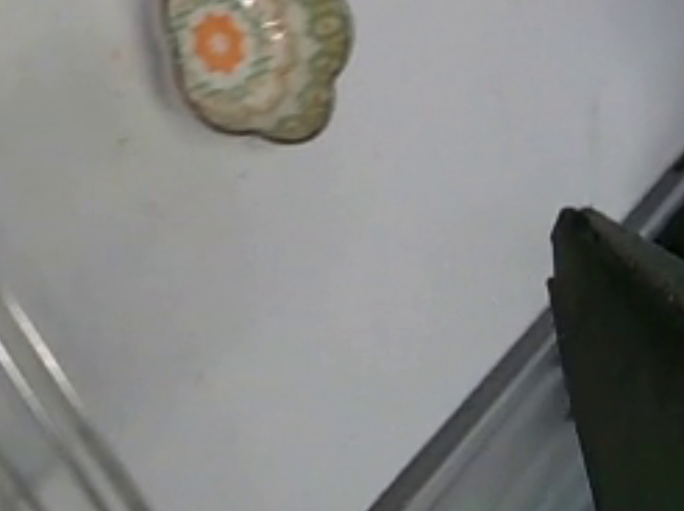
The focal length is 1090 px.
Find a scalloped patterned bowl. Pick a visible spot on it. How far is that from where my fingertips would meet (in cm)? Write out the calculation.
Where the fingertips would meet: pixel (236, 225), depth ≈ 14.9 cm
Scalloped patterned bowl: pixel (257, 20), depth ≈ 50.4 cm
Forward = object depth − fingertip depth = 50.4 − 14.9 = 35.5 cm
Right of the fingertips ≈ -0.4 cm
Down from the fingertips ≈ -5.2 cm
Distance = √(forward² + right² + down²) = √(35.5² + (-0.4)² + (-5.2)²) = 35.9 cm
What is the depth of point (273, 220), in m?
0.508
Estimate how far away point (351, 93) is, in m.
0.546
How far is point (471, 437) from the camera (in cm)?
56.0
